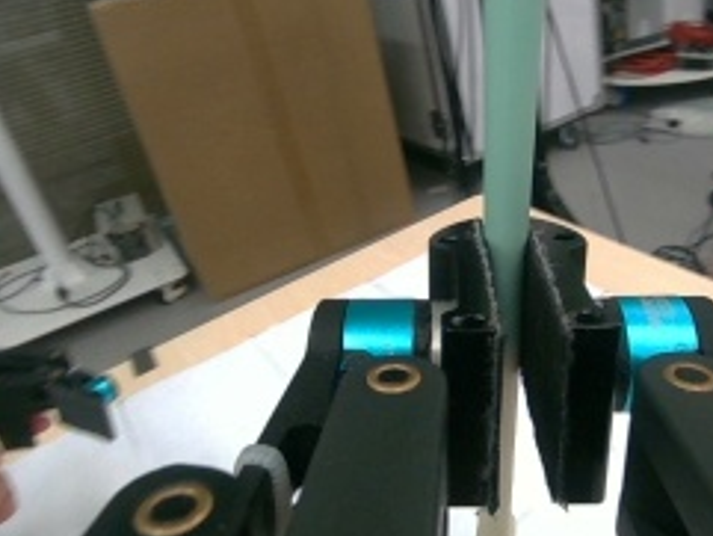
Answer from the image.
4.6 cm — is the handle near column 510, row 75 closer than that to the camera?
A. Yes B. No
B
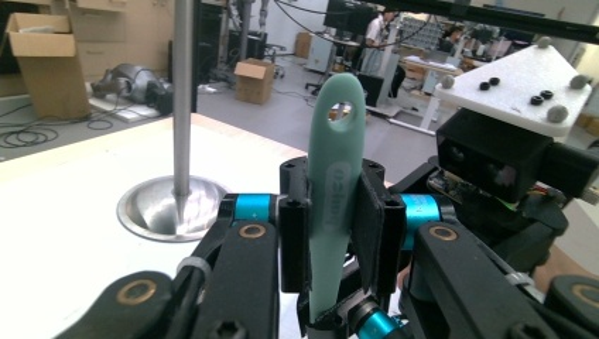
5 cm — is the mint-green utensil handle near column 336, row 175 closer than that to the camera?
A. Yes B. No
B
